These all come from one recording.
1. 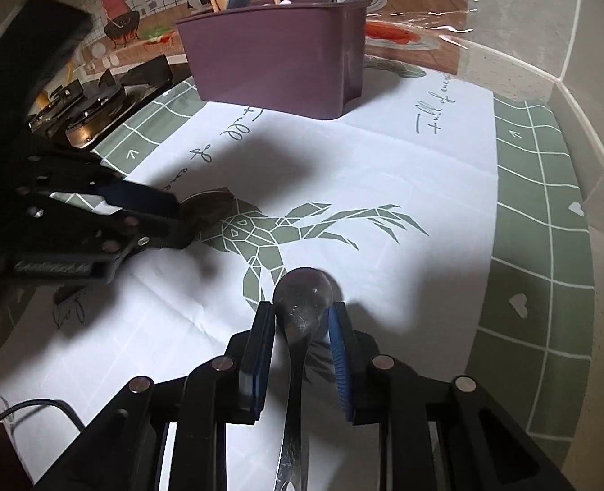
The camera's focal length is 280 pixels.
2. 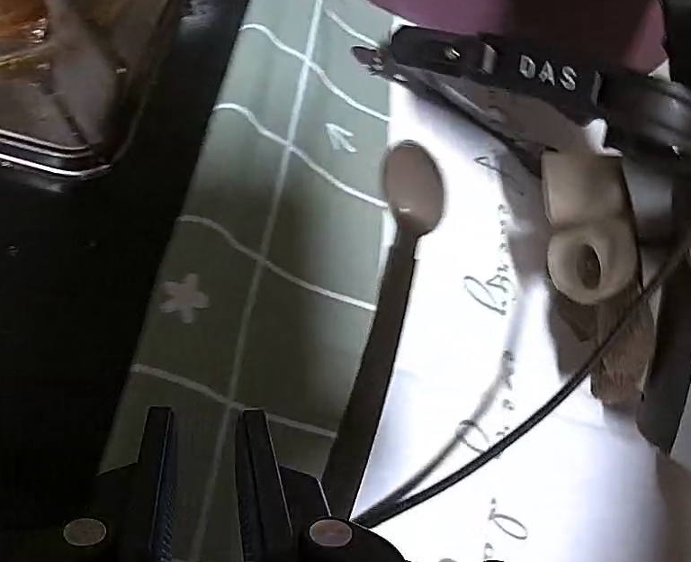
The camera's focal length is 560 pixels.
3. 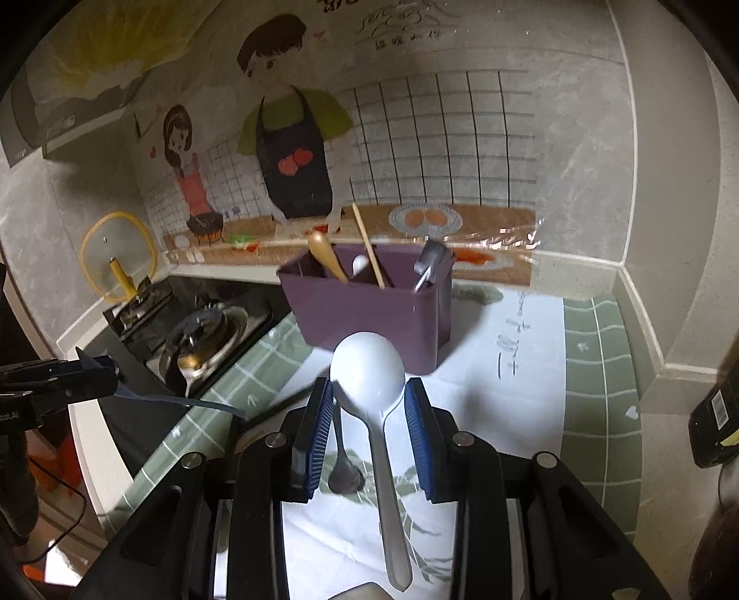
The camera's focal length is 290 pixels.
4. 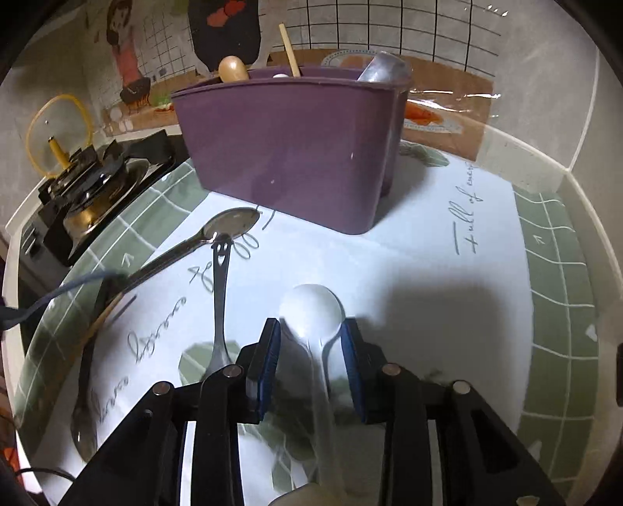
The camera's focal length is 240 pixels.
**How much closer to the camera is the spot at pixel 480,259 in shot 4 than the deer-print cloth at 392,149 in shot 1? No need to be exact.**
0.05 m

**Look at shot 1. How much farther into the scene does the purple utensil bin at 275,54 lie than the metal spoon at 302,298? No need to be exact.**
0.06 m

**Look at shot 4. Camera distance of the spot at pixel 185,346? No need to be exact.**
0.13 m

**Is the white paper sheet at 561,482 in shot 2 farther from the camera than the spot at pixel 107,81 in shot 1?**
no

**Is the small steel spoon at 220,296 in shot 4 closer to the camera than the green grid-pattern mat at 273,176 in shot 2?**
yes

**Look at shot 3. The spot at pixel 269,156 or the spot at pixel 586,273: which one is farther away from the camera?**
the spot at pixel 269,156

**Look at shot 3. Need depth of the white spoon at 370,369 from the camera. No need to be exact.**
0.12 m

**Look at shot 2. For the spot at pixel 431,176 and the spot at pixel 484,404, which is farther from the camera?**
the spot at pixel 431,176

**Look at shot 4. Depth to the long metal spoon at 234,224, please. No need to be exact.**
0.18 m

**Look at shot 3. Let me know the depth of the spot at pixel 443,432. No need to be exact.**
0.08 m

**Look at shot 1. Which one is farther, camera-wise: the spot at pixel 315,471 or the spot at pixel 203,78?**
the spot at pixel 203,78

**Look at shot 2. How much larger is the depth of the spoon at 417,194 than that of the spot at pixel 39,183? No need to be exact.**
0.08 m

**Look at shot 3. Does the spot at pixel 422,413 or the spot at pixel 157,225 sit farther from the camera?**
the spot at pixel 157,225

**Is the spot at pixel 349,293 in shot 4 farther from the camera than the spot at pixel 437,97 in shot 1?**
no

